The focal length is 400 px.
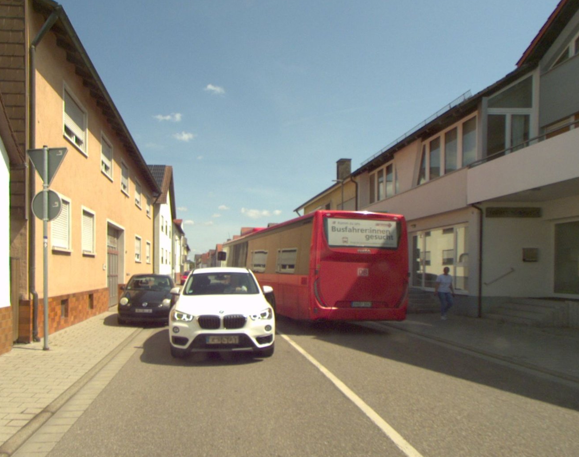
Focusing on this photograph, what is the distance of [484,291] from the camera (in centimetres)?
1359

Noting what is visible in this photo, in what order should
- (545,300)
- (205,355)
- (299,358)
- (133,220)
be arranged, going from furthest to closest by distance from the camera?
(133,220) → (545,300) → (299,358) → (205,355)

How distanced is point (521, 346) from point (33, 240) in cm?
1087

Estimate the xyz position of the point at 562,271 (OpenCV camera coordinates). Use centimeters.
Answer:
(806, 142, 1416)

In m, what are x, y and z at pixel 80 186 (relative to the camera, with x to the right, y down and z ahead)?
(-6.04, -1.25, 10.86)

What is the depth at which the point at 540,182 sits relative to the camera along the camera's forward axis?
36.5ft

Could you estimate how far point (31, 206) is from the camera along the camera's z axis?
683cm

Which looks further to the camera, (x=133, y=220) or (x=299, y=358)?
(x=133, y=220)

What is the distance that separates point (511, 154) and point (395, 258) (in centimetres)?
682

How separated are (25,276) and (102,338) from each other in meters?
2.52

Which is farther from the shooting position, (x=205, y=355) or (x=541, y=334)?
(x=541, y=334)

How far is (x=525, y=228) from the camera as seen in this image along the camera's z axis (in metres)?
14.0

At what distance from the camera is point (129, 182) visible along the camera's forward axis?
722 inches

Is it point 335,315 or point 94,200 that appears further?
point 94,200

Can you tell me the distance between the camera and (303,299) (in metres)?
9.86

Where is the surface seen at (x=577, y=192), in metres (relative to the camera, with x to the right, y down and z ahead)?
(6.78, -0.77, 11.61)

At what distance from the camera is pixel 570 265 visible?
1421cm

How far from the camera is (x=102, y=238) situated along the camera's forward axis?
13144 millimetres

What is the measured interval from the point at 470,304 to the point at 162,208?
2464 centimetres

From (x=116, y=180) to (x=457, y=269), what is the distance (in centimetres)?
1298

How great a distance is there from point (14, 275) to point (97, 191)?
6.32 meters

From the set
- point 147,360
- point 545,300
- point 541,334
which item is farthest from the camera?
point 545,300

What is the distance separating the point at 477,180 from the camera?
13435 millimetres
